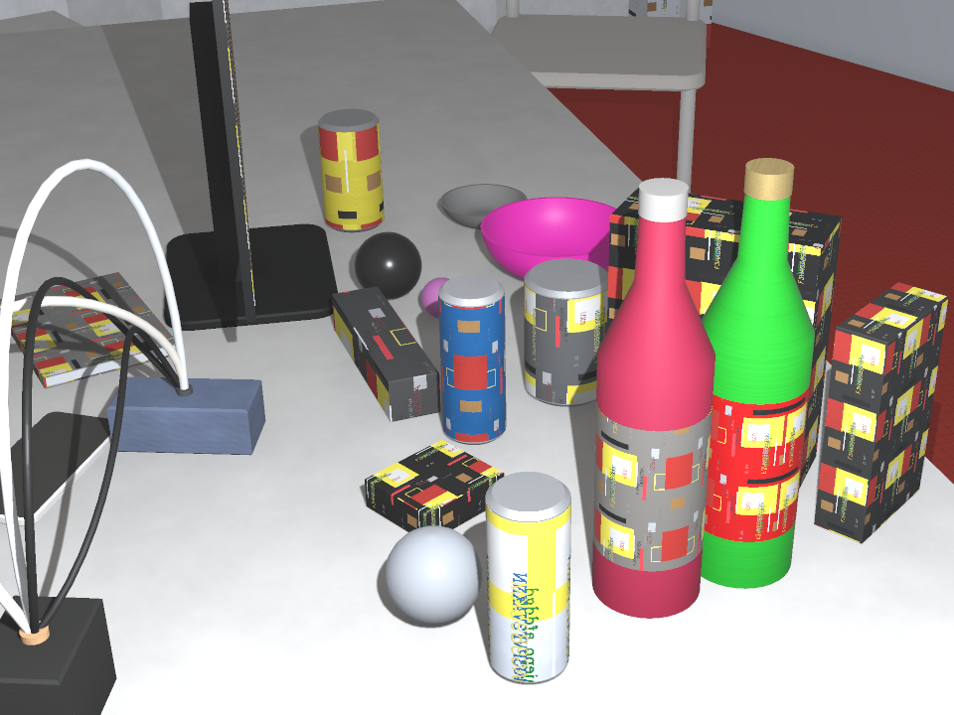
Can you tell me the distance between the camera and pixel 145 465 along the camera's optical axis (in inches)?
46.17

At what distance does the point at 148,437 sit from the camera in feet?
3.87

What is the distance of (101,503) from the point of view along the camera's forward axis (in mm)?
901

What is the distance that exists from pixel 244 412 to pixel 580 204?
1.667ft

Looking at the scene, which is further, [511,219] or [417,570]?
[511,219]

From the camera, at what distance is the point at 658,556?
0.96 metres

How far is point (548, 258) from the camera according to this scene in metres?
1.39

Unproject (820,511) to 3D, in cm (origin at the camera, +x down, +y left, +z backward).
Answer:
(11.5, -25.5, -107.2)

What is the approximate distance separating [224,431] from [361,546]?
0.18m

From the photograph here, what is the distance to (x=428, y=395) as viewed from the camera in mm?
1226

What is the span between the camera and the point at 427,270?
149.3 centimetres

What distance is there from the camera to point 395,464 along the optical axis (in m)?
1.12

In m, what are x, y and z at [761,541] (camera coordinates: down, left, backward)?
(0.127, -0.197, -0.997)

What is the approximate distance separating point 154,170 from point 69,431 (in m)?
0.63

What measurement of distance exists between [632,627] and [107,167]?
0.47 meters

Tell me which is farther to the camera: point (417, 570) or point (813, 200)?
point (813, 200)

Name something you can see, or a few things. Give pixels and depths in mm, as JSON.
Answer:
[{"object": "box", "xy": [431, 488], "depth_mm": 1087}]

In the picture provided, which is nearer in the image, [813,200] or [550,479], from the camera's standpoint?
[550,479]
